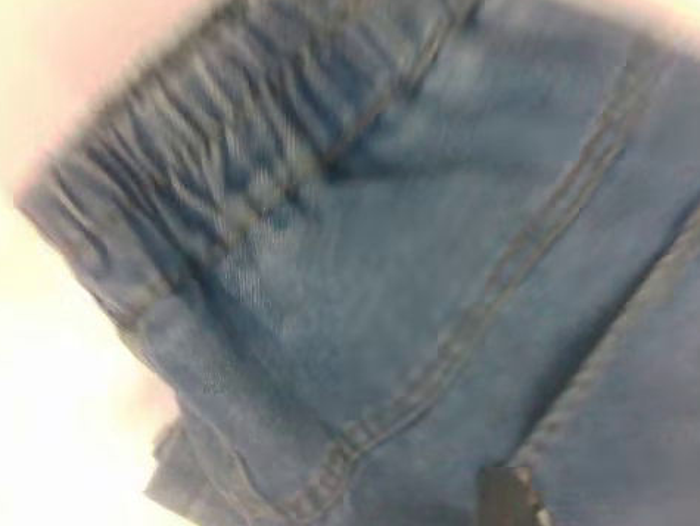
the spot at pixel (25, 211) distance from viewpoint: 0.31 m
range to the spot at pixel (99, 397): 0.31 m
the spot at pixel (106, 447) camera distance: 0.31 m
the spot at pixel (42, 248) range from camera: 0.31 m
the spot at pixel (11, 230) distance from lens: 0.31 m
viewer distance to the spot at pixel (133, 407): 0.31 m
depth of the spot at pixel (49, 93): 0.31 m
